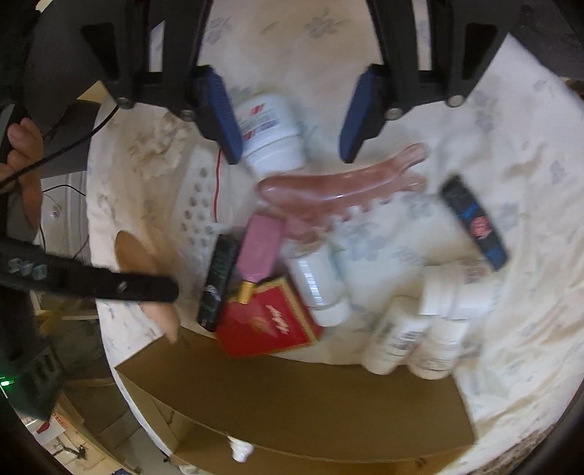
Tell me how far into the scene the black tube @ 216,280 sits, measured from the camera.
About 14.7 centimeters.
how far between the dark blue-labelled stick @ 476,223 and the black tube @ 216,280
About 18.1 centimeters.
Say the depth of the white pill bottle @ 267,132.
About 11.7 centimeters.
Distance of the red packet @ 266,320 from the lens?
About 14.7 centimeters.
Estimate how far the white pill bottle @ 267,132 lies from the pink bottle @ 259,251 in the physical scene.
About 7.5 centimeters.
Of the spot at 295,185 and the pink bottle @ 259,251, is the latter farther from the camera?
Yes.
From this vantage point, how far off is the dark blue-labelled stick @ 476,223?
About 10.9 centimeters.
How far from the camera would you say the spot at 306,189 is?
About 12.3 centimeters.
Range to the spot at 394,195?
About 12.9 centimeters.
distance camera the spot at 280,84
About 13.3 centimeters.
